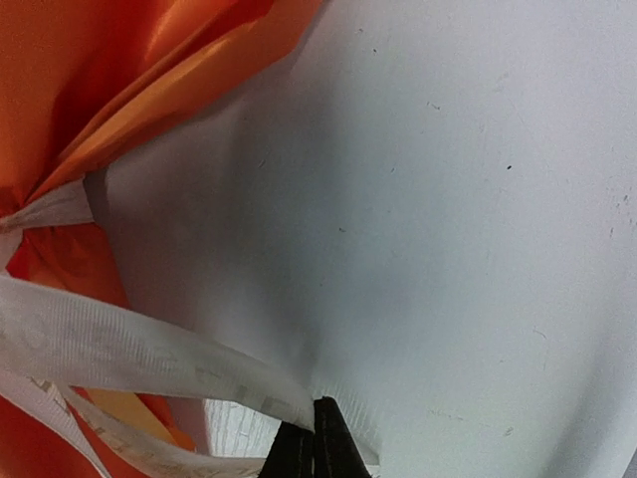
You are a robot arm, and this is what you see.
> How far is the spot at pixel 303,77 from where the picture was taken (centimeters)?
Estimated at 14.6 centimeters.
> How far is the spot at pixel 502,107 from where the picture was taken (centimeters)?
Estimated at 15.9 centimeters.
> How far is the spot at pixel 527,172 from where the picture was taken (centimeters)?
Estimated at 16.1 centimeters.
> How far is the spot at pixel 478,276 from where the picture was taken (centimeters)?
Estimated at 15.7 centimeters.
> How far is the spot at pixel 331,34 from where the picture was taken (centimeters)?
Estimated at 14.8 centimeters.
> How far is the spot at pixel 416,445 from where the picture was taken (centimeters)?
Estimated at 15.4 centimeters.
